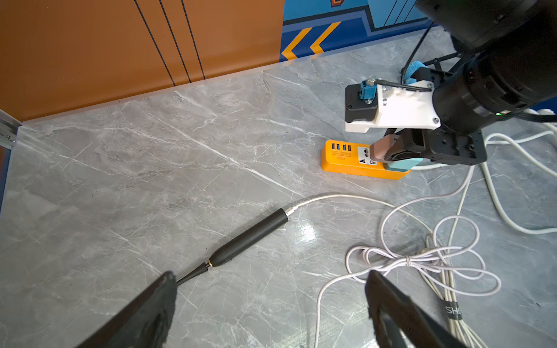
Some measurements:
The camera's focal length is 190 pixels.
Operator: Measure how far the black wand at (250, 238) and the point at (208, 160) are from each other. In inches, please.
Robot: 6.5 inches.
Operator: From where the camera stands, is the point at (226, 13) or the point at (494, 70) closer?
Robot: The point at (494, 70).
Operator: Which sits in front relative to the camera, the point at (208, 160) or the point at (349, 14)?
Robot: The point at (208, 160).
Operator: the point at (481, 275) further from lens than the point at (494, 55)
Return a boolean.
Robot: True
